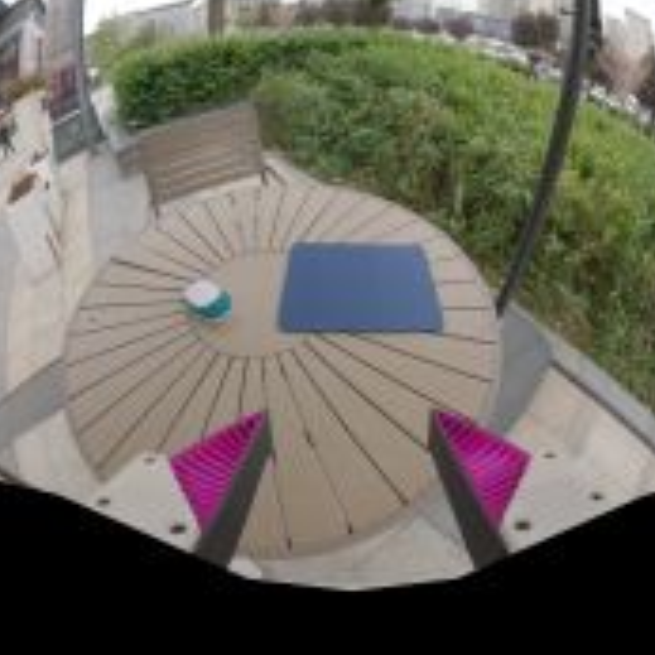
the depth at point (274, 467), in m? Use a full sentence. From the viewpoint of this photo, point (274, 467) is 0.371 meters away.
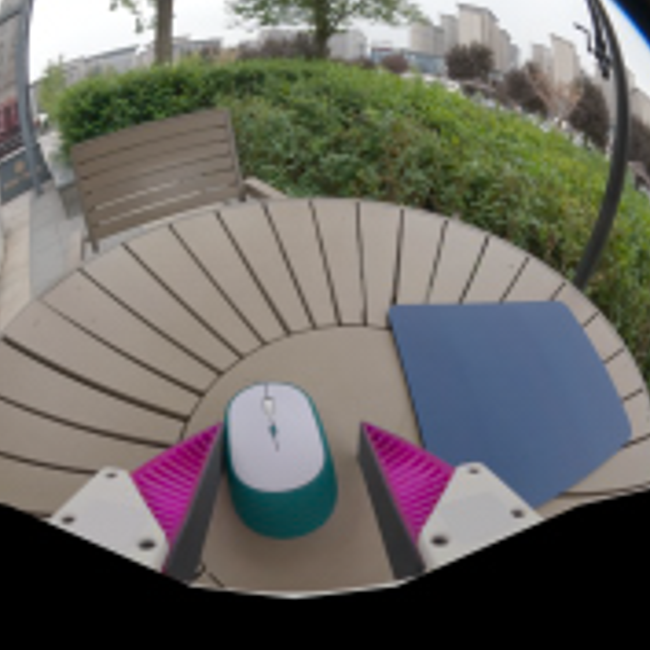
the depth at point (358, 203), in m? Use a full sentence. From the viewpoint of this photo, point (358, 203) is 0.472 meters away.
